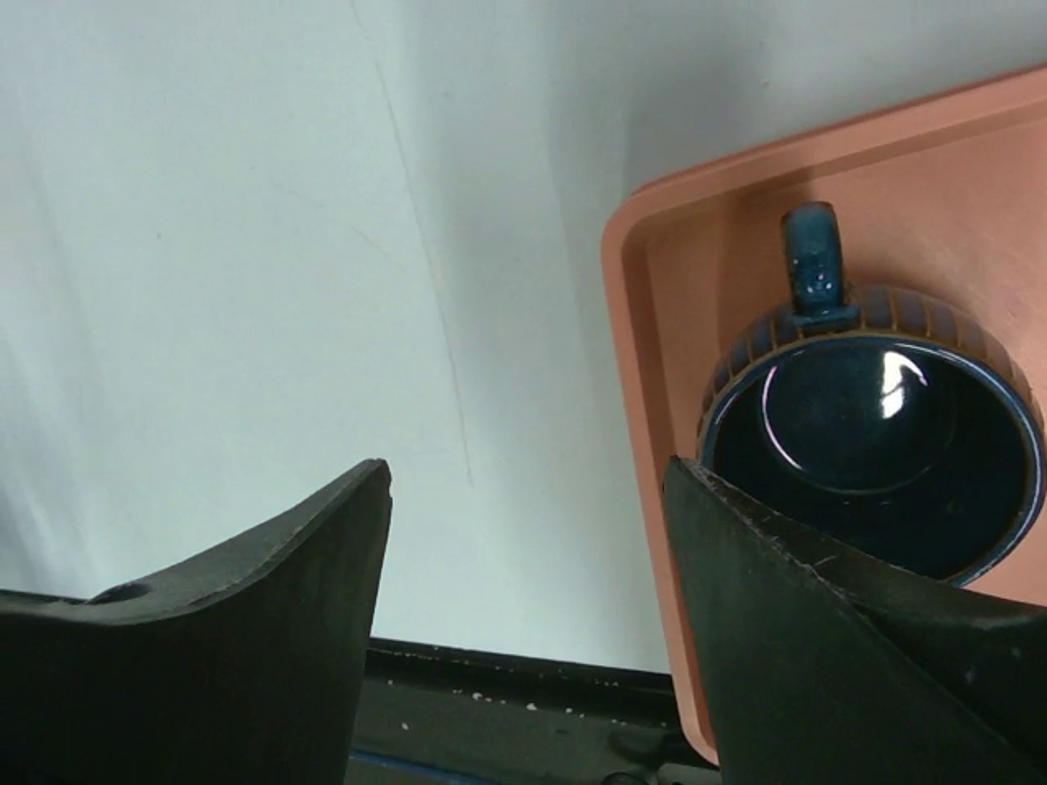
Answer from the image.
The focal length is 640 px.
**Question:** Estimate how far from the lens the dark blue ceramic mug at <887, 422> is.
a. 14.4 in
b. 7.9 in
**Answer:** b

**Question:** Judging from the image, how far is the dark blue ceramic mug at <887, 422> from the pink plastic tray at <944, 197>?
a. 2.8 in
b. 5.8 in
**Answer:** a

